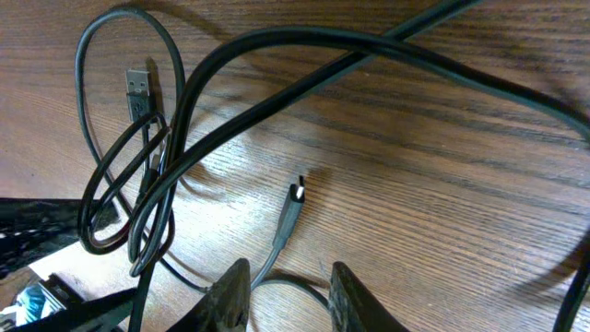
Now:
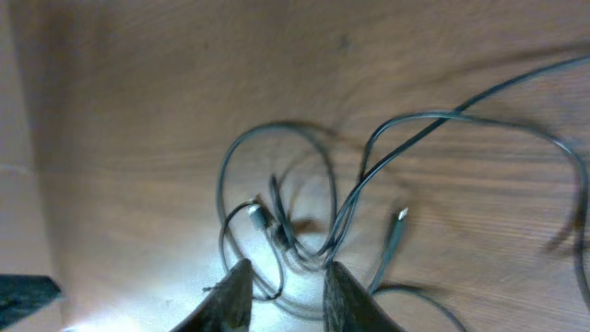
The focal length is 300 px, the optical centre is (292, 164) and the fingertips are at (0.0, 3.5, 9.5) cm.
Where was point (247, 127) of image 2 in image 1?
[105, 5]
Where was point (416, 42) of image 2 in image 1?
out of view
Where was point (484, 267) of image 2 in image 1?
[407, 283]
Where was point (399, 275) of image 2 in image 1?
[297, 264]
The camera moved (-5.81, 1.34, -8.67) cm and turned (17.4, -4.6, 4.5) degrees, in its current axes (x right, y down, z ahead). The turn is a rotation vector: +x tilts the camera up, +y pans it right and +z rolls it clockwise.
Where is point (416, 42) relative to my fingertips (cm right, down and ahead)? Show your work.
In image 1: out of view, so can't triangulate
Depth ~ 19.0 cm
Right of the camera = (x - centre x) * depth / focal length = (416 - 292) * 19.0 / 300 = 7.9 cm
Down from the camera = (y - centre y) * depth / focal length = (42 - 164) * 19.0 / 300 = -7.7 cm
Offset = (right, down, depth) - fingertips = (7.9, -7.7, 19.0) - (0.0, 3.5, 9.5) = (7.9, -11.2, 9.5) cm
Would the fingertips close on that exact spot? no
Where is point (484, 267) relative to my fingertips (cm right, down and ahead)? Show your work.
In image 1: (407, 283)
Lens distortion: small
Without the rotation = (407, 283) rotated by (-17.4, 4.6, -4.5) degrees = (477, 402)
Disparity in y = 402 - 267 = 135 px
Pixels from centre = 402 - 164 = 238 px
Depth = (focal length * move down - pixels from centre * move ahead) / disparity = (300 * 1.34 - 238 * (-8.67)) / 135 = (402 - (-2063.46)) / 135 = 2465.46 / 135 = 18.3 cm
Right of the camera ~ 11.9 cm
Down from the camera ~ 6.3 cm
Offset = (right, down, depth) - fingertips = (11.9, 6.3, 18.3) - (0.0, 3.5, 9.5) = (11.9, 2.8, 8.8) cm
Would the fingertips close on that exact spot? no
